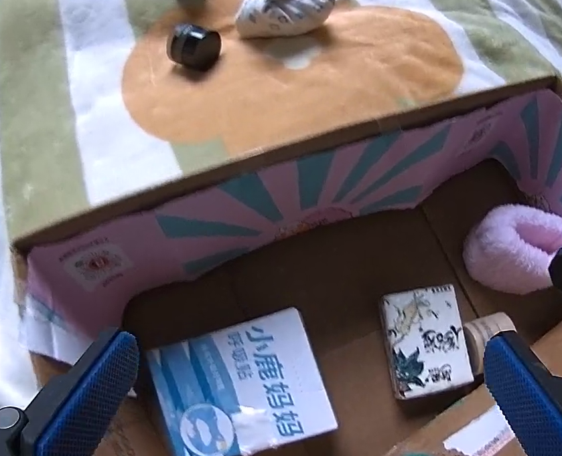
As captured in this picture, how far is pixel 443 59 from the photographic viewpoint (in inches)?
12.45

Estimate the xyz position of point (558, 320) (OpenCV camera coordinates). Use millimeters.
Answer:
(198, 69, 243)

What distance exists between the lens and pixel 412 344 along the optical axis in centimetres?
22.3

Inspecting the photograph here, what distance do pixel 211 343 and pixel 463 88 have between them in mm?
276

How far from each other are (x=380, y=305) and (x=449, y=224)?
0.08 meters

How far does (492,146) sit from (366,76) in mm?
112

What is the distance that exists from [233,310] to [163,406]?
0.07 meters

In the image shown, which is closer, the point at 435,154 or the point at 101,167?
the point at 435,154

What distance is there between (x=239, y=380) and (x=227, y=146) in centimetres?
15.4

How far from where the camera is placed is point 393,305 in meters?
0.23

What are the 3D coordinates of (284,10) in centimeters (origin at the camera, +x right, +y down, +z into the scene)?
(0.0, -17.2, 29.4)

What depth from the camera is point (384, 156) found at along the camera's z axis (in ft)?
0.67

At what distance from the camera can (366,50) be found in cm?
31.6

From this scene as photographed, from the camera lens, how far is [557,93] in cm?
21.1

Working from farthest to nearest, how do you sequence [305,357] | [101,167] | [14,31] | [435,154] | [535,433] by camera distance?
[14,31] > [101,167] > [435,154] > [305,357] > [535,433]

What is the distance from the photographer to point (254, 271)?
25.2 cm

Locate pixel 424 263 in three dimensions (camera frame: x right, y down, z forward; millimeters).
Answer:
(95, 24, 262)

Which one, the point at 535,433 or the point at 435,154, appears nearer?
the point at 535,433

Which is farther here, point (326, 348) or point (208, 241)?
point (326, 348)

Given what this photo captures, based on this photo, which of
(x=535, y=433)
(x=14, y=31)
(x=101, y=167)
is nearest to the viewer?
(x=535, y=433)

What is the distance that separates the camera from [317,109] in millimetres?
291

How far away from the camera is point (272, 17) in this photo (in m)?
0.29

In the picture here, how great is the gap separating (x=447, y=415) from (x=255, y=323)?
12.1cm
